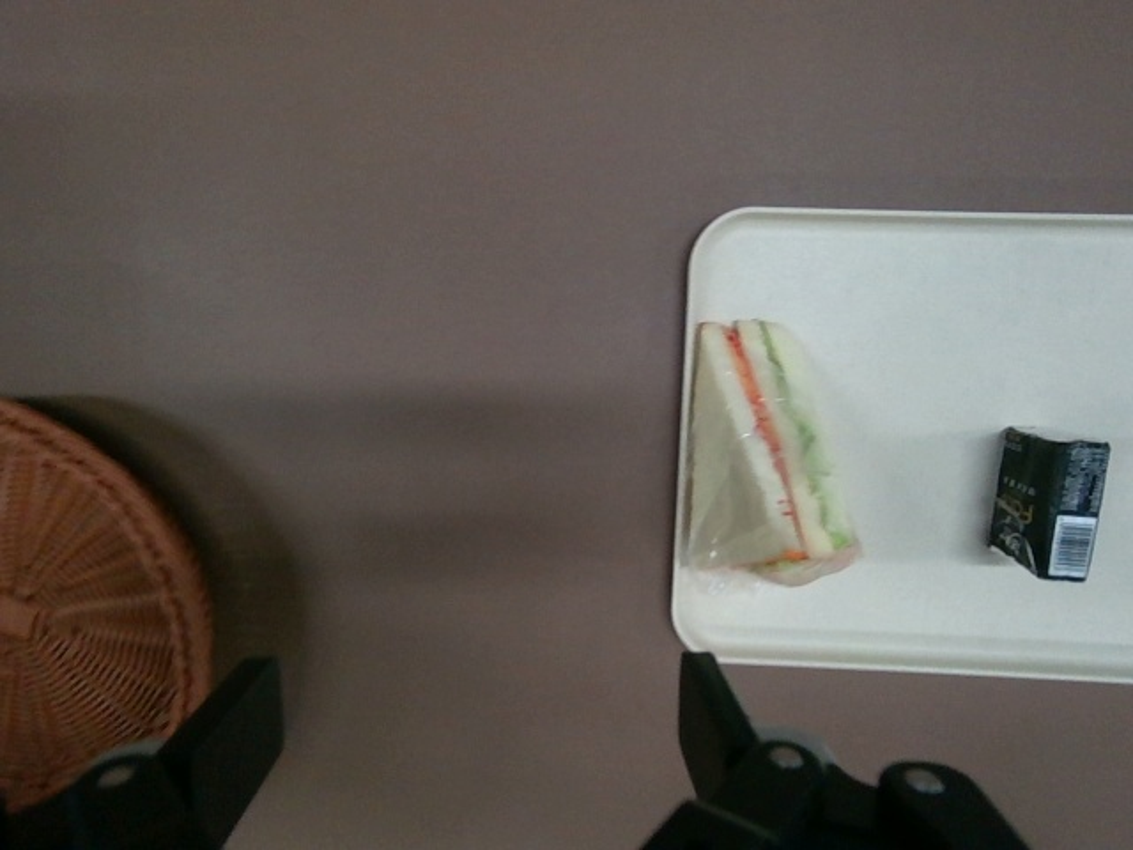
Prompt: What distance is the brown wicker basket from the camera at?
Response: Estimated at 431 millimeters.

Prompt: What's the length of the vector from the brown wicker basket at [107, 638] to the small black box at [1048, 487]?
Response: I get 551 millimeters.

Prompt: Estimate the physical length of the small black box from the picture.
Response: Maybe 70 millimeters.

